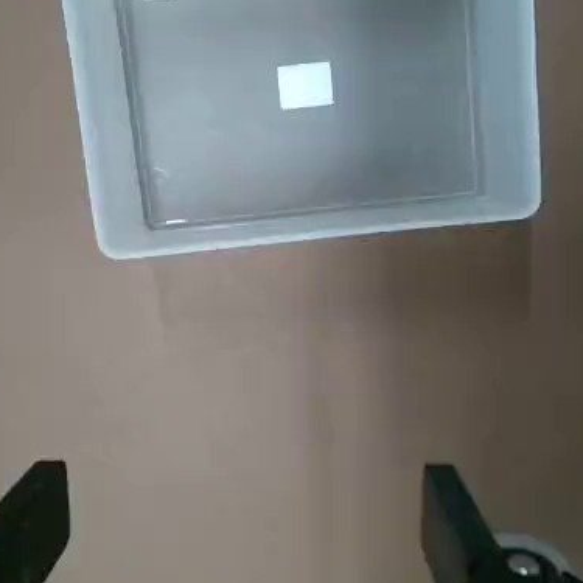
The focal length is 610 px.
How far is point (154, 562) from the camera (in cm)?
59.3
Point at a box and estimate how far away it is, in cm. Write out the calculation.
Pixel: (310, 226)
Endpoints: (74, 85), (535, 38)
Size in pixels = sqrt((535 - 74)^2 + (85 - 38)^2) = 463 px
True size: about 32.5 cm
Depth = focal length * true size / size in pixels = 610 * 32.5 / 463 = 42.8 cm
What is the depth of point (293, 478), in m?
0.576
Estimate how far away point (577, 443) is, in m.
0.566
